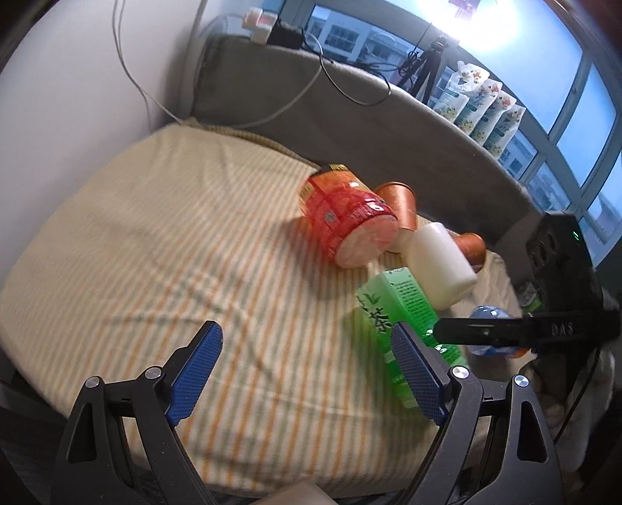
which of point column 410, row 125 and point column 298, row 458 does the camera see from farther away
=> point column 410, row 125
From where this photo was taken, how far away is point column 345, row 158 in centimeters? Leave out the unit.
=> 43.0
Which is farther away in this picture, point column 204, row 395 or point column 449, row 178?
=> point column 449, row 178
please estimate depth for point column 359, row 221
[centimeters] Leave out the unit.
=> 20.9
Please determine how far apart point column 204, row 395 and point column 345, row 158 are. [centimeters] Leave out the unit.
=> 43.7
